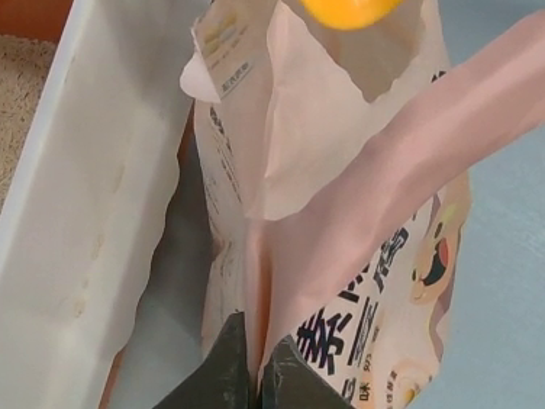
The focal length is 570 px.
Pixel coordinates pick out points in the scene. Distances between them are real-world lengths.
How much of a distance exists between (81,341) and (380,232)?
0.799ft

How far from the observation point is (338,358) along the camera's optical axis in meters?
0.19

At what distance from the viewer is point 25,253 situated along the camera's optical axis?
0.870ft

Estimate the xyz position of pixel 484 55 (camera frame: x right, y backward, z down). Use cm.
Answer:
(3.6, -9.8, -2.5)

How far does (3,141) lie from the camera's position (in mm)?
464

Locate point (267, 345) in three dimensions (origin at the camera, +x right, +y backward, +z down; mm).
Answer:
(-1, -113, 29)

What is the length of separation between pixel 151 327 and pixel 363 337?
0.24 m

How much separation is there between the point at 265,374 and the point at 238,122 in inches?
2.64

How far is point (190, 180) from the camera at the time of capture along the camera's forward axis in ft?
1.41

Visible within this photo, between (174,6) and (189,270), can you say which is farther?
(189,270)

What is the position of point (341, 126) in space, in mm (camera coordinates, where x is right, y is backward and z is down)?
(20, -165, -22)

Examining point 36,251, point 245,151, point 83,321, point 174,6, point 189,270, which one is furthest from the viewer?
point 189,270

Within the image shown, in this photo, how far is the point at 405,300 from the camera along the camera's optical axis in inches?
8.79

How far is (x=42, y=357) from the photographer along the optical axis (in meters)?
0.28

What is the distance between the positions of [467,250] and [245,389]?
31.2cm

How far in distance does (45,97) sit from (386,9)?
0.554ft

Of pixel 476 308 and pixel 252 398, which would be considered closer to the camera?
pixel 252 398

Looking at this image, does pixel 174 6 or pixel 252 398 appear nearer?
pixel 252 398

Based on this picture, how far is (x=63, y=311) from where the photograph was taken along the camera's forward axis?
0.29 metres

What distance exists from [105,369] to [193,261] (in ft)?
0.42

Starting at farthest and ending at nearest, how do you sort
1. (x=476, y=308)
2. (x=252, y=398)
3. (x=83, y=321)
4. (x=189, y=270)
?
(x=189, y=270) > (x=476, y=308) > (x=83, y=321) > (x=252, y=398)

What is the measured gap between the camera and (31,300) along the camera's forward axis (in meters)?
0.27

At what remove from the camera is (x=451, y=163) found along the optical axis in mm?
98
